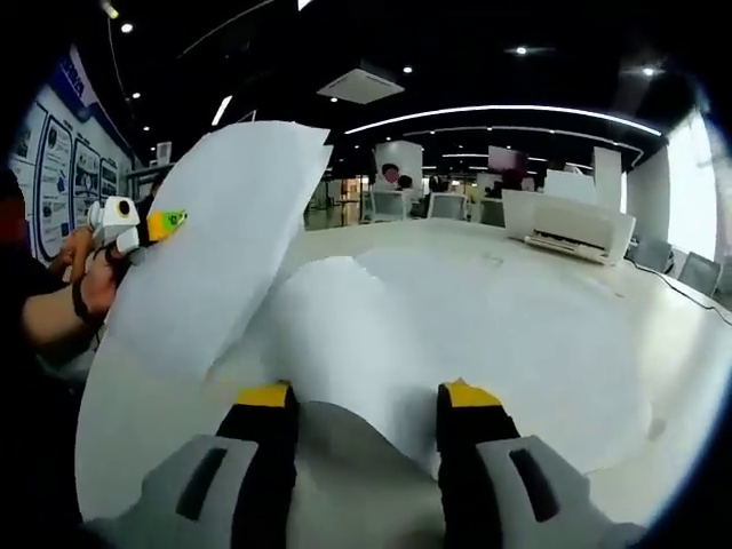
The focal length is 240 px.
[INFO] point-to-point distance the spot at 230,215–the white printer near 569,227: 75.5 centimetres
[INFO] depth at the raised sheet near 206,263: 17.3 centimetres
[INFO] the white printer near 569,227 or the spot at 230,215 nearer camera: the spot at 230,215
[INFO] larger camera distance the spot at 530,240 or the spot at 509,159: the spot at 509,159
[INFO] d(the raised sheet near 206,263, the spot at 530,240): 65.6 centimetres
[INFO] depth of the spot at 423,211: 282.1 centimetres
